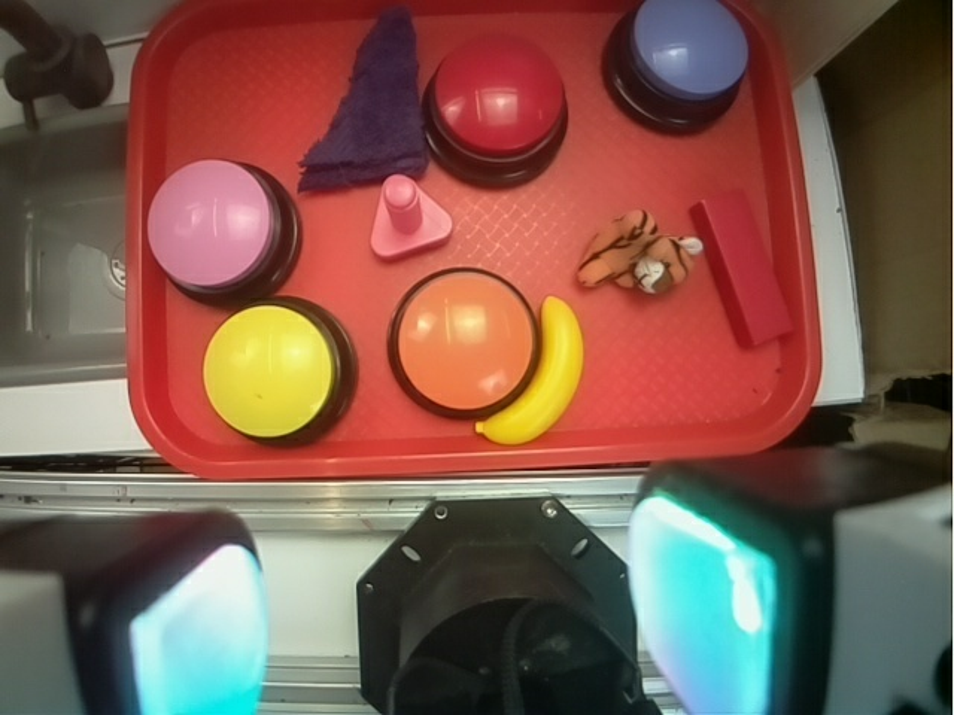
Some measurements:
Prompt: Figure out the length of the red block at (741, 268). I need it in centimeters. Round it.
Response: 9 cm.

Prompt: How far off is the orange button at (465, 340) from the red block at (741, 268) (centimeters)? Round it.
Response: 17 cm.

Prompt: What would you say the width of the red block at (741, 268) is (centimeters)? Round it.
Response: 3 cm.

Prompt: How wide does the hand have to open to take the orange button at (465, 340) (centimeters)? Round it.
Response: 8 cm.

